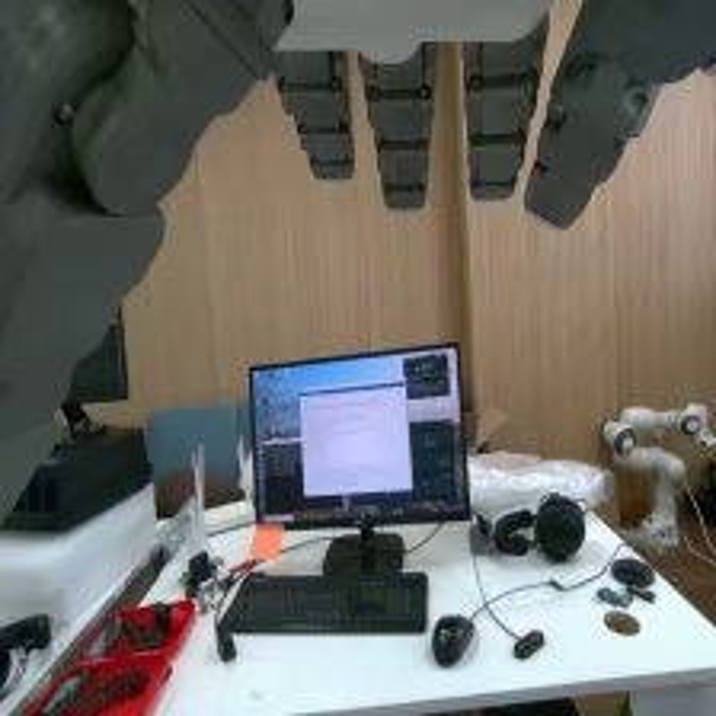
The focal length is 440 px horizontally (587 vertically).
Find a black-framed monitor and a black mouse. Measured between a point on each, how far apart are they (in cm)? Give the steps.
Black-framed monitor: pixel (365, 442), depth ≈ 108.3 cm
Black mouse: pixel (452, 634), depth ≈ 79.0 cm
Difference in the image plane ≈ 26.9 cm
Depth difference = 108.3 − 79.0 = 29.3 cm
Distance = √(difference in the image plane² + depth difference²) = √(26.9² + 29.3²) = 39.8 cm
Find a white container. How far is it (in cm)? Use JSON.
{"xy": [62, 576], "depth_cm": 98.6}
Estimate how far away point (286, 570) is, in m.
1.099
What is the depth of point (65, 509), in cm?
104.1
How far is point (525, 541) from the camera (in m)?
1.029
